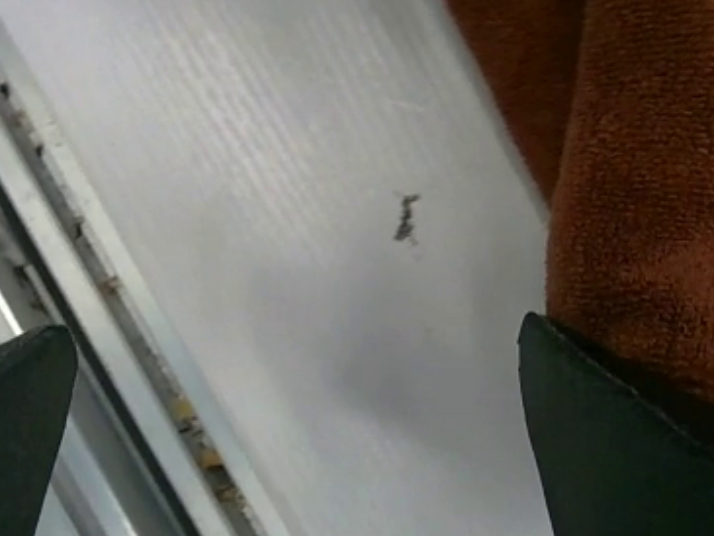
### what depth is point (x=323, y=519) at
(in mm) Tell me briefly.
Estimated at 208 millimetres.

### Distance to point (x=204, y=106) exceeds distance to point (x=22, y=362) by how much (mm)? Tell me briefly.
Roughly 79 millimetres.

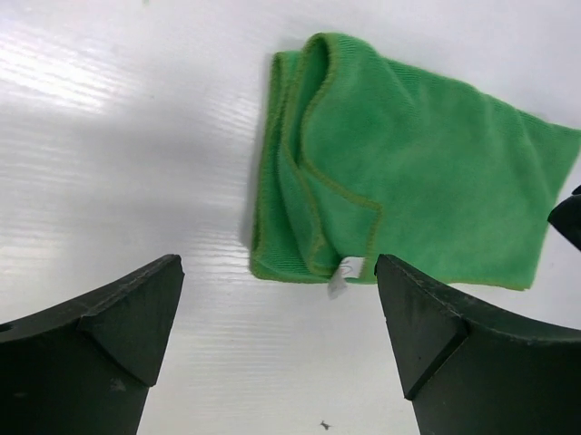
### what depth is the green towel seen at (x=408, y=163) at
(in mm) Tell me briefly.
Estimated at 244 millimetres.

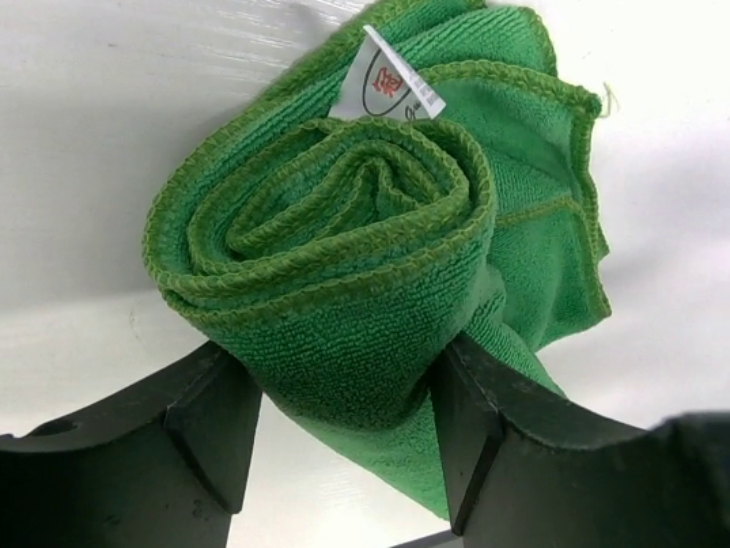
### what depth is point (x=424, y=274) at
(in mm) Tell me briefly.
Estimated at 102 millimetres.

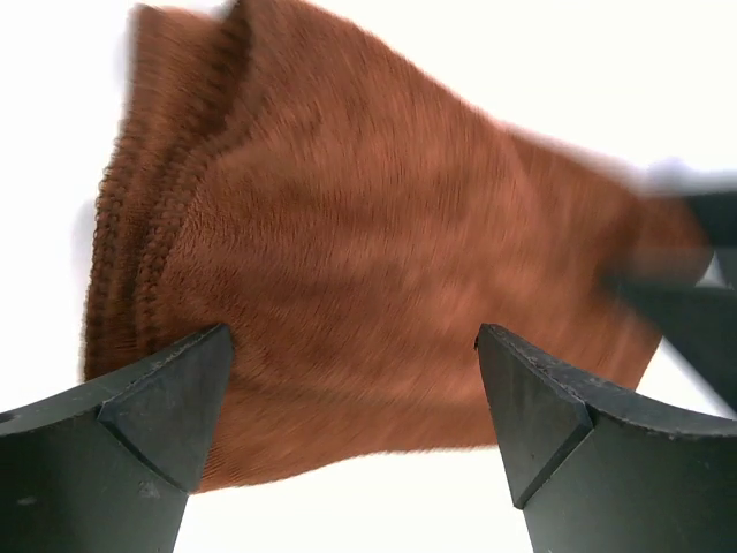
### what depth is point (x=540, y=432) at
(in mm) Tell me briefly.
Estimated at 97 millimetres.

